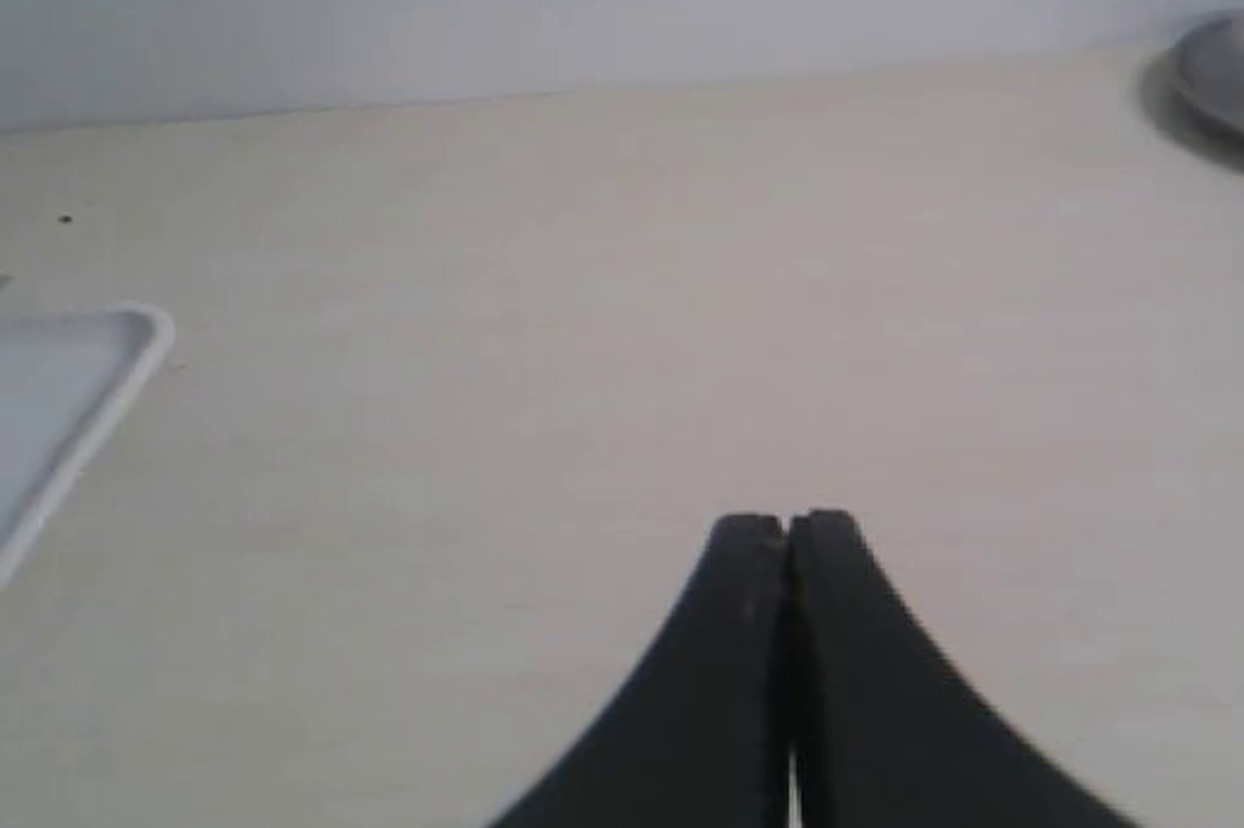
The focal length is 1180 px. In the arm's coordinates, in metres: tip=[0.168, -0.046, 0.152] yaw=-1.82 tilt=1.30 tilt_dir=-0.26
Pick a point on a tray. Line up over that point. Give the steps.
Tray: at (73, 391)
Where the gripper would land: below the picture
Error right in the picture ≈ -0.249 m
Error up in the picture ≈ 0.261 m
Picture right, in the arm's axes = (cos(yaw), sin(yaw)) = (cos(-1.82), sin(-1.82)) = (-0.247, -0.969)
Picture up, in the arm's axes = (-sin(yaw), cos(yaw)) = (0.969, -0.247)
Move = error right · picture right + error up · picture up = -0.249 · (-0.247, -0.969) + 0.261 · (0.969, -0.247) = (0.314, 0.177) m
Goal = tip + move = (0.168, -0.046) + (0.314, 0.177) = (0.482, 0.131) m
Distance to move = √(0.314² + 0.177²) = 0.360 m
Already lined up (within 0.02 m)? 0.360 ≥ 0.02, so no
